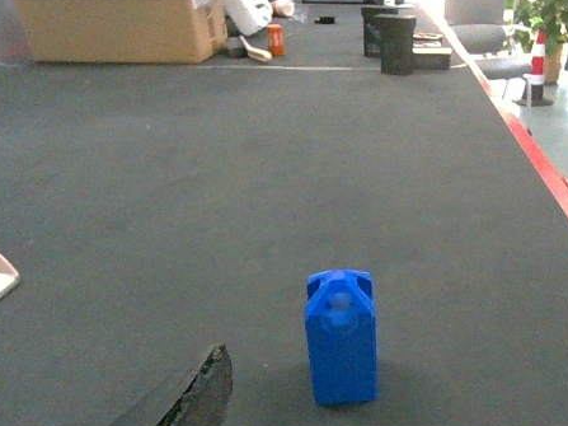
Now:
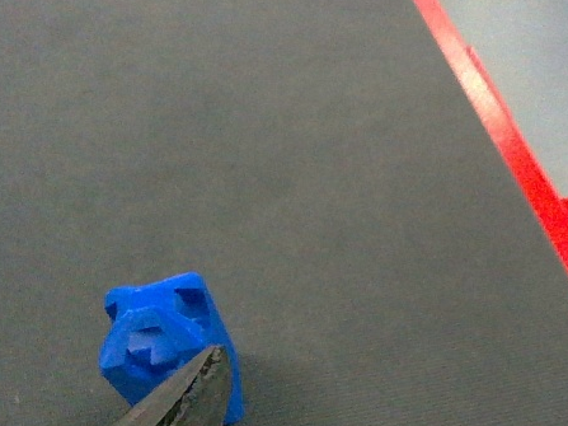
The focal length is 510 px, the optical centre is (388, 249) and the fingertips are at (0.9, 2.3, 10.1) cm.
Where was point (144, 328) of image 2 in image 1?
[336, 295]
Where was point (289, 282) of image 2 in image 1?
[414, 317]
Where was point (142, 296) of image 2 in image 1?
[337, 276]
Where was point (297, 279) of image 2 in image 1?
[421, 315]
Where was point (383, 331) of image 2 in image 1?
[489, 357]
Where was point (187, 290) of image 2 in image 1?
[363, 279]
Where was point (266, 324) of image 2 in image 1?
[396, 341]
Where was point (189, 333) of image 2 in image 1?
[365, 302]
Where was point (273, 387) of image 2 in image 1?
[401, 383]
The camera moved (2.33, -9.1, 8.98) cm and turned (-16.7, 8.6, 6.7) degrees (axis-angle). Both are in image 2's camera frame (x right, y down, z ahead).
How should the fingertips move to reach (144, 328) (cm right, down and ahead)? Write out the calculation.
In image 1: (336, 295)
Lens distortion: small
Without the rotation = (336, 295) rotated by (16.7, -8.6, -6.7) degrees = (252, 155)
Disparity in y = 155 - 328 = -173 px
Pixels from centre = 155 - 249 = -94 px
Depth = (focal length · move down - pixels from centre · move ahead) / disparity = (510 · (-9.1) - (-94) · 8.98) / (-173) = (-4641 - (-844.12)) / (-173) = -3796.88 / (-173) = 21.9 cm
Right of the camera = (x - centre x) · depth / focal length = (144 - 388) · 21.9 / 510 = -10.5 cm
Down from the camera = (y - centre y) · depth / focal length = (328 - 249) · 21.9 / 510 = 3.4 cm
From the fingertips = (right, down, depth) - fingertips = (-10.5, 3.4, 21.9) - (0.9, 2.3, 10.1) = (-11.4, 1.1, 11.8) cm
Between the fingers? no
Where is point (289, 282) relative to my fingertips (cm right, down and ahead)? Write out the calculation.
In image 1: (414, 317)
Lens distortion: small
Without the rotation = (414, 317) rotated by (16.7, -8.6, -6.7) degrees = (336, 168)
Disparity in y = 168 - 282 = -114 px
Pixels from centre = 168 - 249 = -81 px
Depth = (focal length · move down - pixels from centre · move ahead) / disparity = (510 · (-9.1) - (-81) · 8.98) / (-114) = (-4641 - (-727.38)) / (-114) = -3913.62 / (-114) = 34.3 cm
Right of the camera = (x - centre x) · depth / focal length = (289 - 388) · 34.3 / 510 = -6.7 cm
Down from the camera = (y - centre y) · depth / focal length = (282 - 249) · 34.3 / 510 = 2.2 cm
From the fingertips = (right, down, depth) - fingertips = (-6.7, 2.2, 34.3) - (0.9, 2.3, 10.1) = (-7.6, -0.1, 24.2) cm
Between the fingers? no
